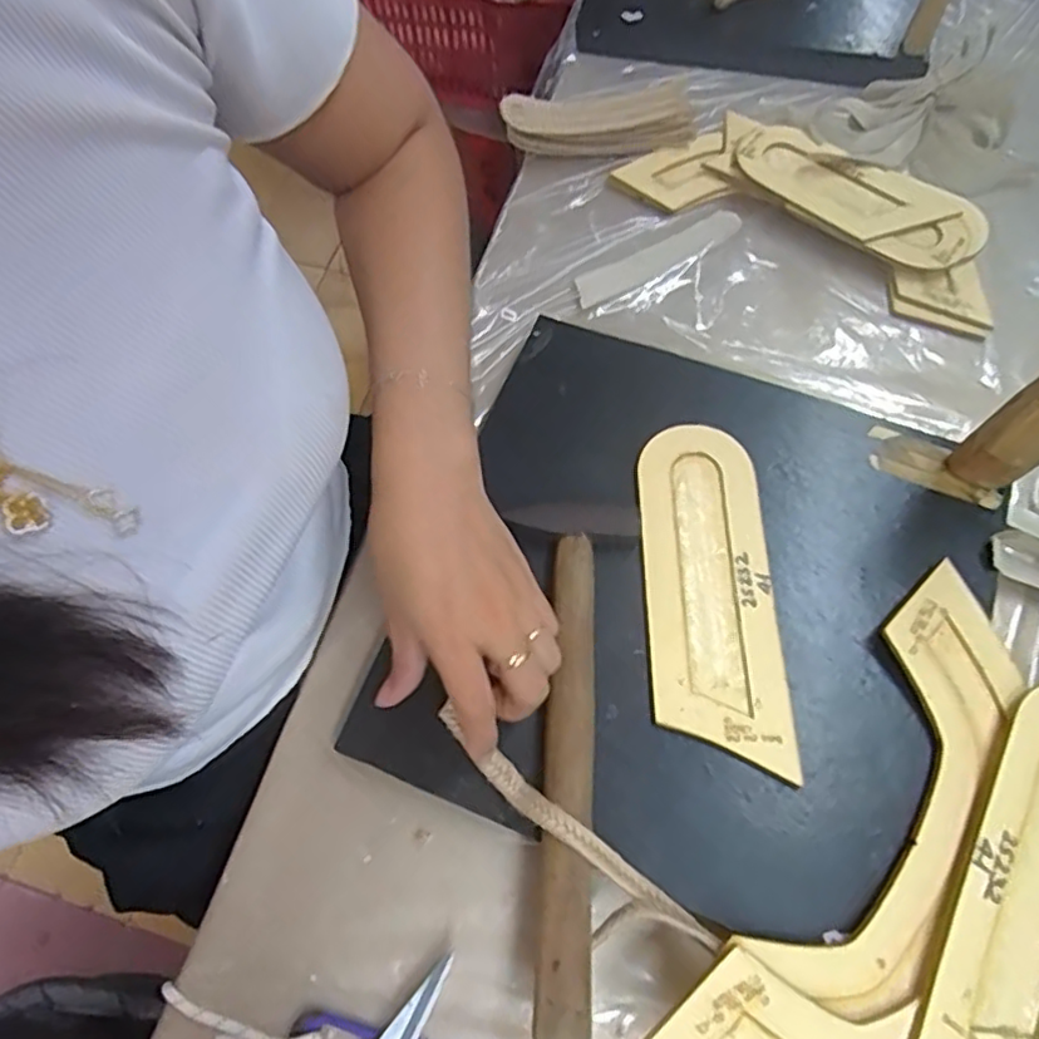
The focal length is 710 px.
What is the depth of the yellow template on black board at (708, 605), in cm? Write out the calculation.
Opposite edges: (679, 424), (731, 754)
Actual size ≈ 18.6 cm
Apparent size = √((731 - 679)² + (754 - 424)²) = 334 px
Distance = focal length × actual size / apparent size = 710 × 18.6 / 334 = 39.5 cm
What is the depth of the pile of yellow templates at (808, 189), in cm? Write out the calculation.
Opposite edges: (617, 167), (992, 329)
Actual size ≈ 30.5 cm
Apparent size = √((992 - 617)² + (329 - 167)²) = 408 px
Distance = focal length × actual size / apparent size = 710 × 30.5 / 408 = 53.1 cm
